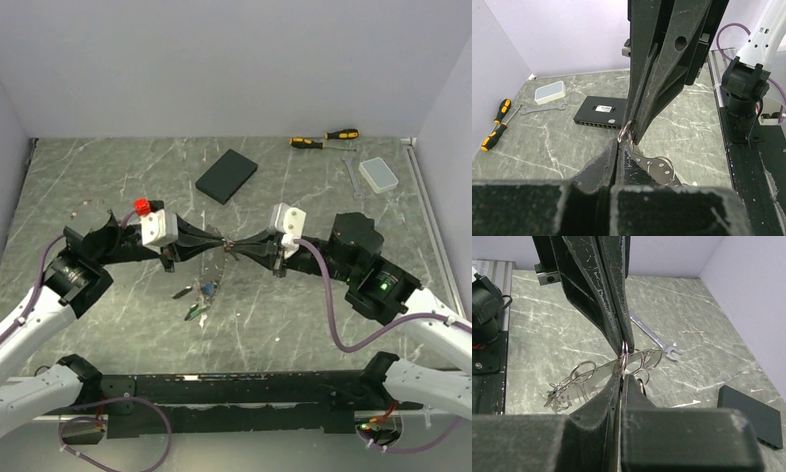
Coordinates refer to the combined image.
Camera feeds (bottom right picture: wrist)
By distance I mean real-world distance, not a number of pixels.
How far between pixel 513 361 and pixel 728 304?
71.7 centimetres

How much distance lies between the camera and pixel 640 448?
0.030 meters

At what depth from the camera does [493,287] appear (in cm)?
39.9

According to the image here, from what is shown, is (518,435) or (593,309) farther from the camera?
(593,309)

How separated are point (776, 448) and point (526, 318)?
0.688 m

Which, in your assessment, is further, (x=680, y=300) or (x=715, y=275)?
(x=715, y=275)

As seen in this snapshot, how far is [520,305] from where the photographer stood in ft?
1.887

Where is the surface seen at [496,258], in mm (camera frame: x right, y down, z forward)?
(-401, -290, 645)

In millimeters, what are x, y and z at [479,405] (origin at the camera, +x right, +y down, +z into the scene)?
(-282, 98, 405)

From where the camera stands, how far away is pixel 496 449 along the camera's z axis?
0.101 feet

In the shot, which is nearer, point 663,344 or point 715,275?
point 663,344

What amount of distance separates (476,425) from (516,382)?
0.470 meters

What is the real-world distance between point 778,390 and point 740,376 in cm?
12.7

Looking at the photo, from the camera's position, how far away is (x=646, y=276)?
0.801 meters

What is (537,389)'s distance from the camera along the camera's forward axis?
0.451 m

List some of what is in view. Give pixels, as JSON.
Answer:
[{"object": "keyring", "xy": [594, 367]}]

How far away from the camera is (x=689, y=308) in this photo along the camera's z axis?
747 millimetres

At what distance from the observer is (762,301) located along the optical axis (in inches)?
25.62
